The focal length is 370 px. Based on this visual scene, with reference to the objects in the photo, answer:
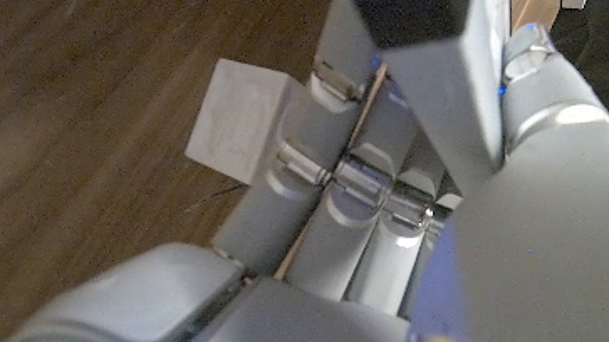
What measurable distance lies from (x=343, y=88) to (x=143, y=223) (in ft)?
0.549

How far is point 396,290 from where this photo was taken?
98mm

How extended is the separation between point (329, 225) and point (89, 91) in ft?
0.472

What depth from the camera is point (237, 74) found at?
0.218 metres

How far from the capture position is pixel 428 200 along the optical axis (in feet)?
0.316

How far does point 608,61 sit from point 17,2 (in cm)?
82.2

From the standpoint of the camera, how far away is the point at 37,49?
0.180m

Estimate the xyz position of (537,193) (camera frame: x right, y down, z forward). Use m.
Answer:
(0.039, 0.003, 0.055)

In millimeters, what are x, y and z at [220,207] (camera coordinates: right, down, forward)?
(-50, 22, 253)

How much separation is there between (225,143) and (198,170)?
3.5 centimetres

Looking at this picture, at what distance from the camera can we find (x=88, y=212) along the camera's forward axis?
0.204m

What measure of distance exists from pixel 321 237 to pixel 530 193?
2.13 inches

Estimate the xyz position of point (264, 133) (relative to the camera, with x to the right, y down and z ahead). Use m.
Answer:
(-0.017, -0.016, 0.195)

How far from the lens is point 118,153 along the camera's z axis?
20.7cm

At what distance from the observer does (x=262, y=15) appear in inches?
9.55

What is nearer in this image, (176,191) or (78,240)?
(78,240)

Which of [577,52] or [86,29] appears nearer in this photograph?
[86,29]

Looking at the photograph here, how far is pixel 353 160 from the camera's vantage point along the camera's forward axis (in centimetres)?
9.7

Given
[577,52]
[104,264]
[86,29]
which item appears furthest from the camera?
[577,52]

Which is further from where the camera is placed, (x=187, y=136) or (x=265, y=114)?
(x=187, y=136)

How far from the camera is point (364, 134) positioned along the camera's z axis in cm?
9.6

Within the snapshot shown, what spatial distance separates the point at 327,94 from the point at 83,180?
0.498 ft

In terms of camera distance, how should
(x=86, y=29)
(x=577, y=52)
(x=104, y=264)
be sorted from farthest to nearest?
(x=577, y=52)
(x=104, y=264)
(x=86, y=29)
